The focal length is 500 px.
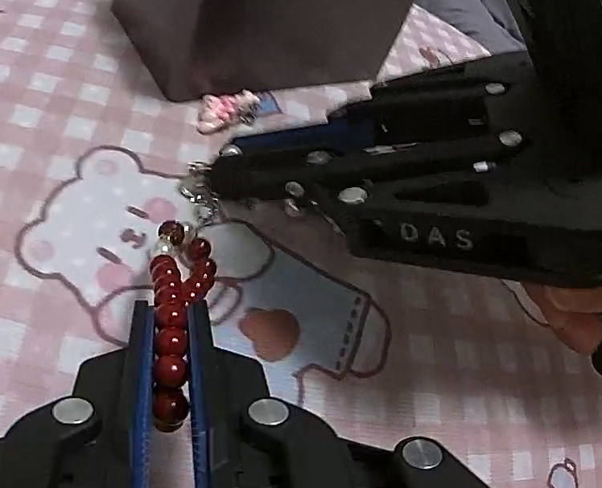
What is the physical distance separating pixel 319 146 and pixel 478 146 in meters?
0.056

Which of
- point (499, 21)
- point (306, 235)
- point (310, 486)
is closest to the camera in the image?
point (310, 486)

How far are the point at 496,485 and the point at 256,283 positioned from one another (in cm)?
12.2

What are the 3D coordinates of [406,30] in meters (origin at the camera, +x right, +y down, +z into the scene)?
(0.088, -0.160, 0.355)

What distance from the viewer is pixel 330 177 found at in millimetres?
153

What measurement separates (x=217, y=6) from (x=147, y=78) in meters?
0.056

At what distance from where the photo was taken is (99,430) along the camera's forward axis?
0.240ft

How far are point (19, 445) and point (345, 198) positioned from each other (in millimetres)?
103

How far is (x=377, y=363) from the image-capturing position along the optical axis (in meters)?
0.174

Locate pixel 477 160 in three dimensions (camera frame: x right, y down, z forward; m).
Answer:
(0.051, -0.022, 0.133)

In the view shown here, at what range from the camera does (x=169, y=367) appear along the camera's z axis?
0.349 feet

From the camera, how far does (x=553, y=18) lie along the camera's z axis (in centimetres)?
9.6

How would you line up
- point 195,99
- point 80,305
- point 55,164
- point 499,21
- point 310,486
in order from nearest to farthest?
point 310,486 → point 80,305 → point 55,164 → point 195,99 → point 499,21

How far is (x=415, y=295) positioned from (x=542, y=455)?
3.61 inches

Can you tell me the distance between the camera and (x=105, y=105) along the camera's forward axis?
0.195m

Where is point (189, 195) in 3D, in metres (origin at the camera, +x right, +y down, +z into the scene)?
(-0.042, -0.018, 0.185)

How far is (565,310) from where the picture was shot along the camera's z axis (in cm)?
16.6

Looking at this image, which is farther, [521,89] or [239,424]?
[521,89]

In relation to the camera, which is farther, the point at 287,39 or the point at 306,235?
the point at 287,39

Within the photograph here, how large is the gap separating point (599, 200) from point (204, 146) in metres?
0.154

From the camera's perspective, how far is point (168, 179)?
0.609 ft

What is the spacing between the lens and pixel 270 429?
7.7 centimetres
